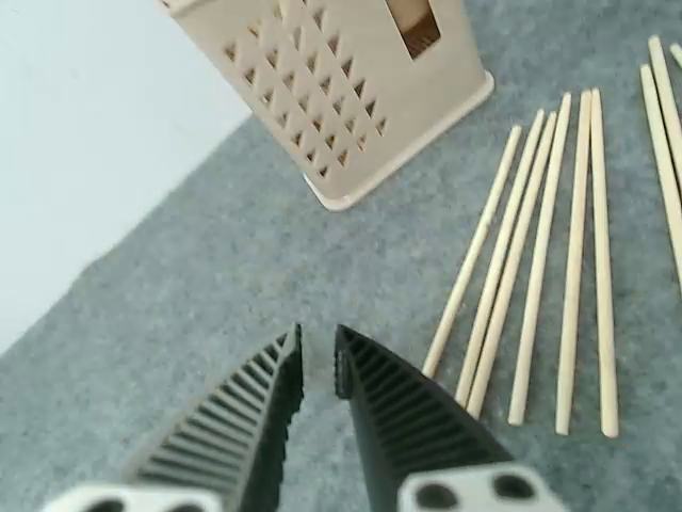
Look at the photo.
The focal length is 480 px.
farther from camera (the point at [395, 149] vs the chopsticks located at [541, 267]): the point at [395, 149]
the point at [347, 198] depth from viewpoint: 29.2 cm
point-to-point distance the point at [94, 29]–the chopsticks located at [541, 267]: 37.1 cm
